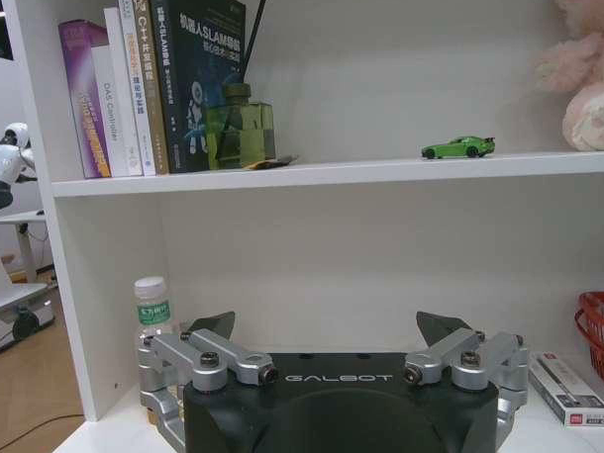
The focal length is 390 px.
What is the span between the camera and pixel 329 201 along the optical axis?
0.671 m

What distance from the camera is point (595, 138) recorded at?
407 mm

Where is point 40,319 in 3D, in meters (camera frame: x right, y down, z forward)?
(-1.772, 0.635, 2.628)

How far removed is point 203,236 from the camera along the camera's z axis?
72.9 cm

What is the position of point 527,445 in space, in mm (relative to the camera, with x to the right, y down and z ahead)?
(273, 266, 461)

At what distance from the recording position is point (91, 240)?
559 millimetres

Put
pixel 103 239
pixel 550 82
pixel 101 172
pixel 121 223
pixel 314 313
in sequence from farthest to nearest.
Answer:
pixel 314 313, pixel 121 223, pixel 103 239, pixel 101 172, pixel 550 82

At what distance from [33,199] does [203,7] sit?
13.341ft

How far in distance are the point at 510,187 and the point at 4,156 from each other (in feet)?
9.853

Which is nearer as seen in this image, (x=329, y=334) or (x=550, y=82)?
(x=550, y=82)

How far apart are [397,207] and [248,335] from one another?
1.228ft

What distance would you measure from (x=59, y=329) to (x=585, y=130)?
10.071ft

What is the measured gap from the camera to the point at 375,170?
41.5 cm

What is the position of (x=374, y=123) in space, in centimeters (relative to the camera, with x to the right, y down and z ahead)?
(11.9, -16.8, 63.1)

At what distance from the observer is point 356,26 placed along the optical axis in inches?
23.89

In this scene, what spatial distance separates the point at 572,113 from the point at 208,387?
48.5 cm

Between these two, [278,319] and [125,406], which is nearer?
[125,406]

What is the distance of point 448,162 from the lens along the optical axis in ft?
1.307

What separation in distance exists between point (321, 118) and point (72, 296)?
453 mm

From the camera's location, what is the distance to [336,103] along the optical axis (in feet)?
2.088

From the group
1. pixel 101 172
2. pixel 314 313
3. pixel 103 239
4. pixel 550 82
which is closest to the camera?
pixel 550 82

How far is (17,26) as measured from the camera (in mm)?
459

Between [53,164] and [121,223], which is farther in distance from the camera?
[121,223]
